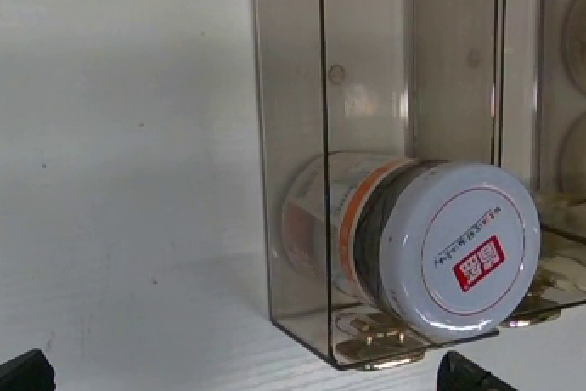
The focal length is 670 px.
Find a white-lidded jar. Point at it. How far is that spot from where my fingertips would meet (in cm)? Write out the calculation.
Where the fingertips would meet: pixel (239, 361), depth ≈ 14.9 cm
White-lidded jar: pixel (430, 242), depth ≈ 22.0 cm
Forward = object depth − fingertip depth = 22.0 − 14.9 = 7.1 cm
Right of the fingertips ≈ 6.0 cm
Down from the fingertips ≈ -3.1 cm
Total distance = √(forward² + right² + down²) = √(7.1² + 6.0² + (-3.1)²) = 9.8 cm
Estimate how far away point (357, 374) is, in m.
0.34
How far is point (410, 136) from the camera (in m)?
0.32
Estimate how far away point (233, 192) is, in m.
0.29
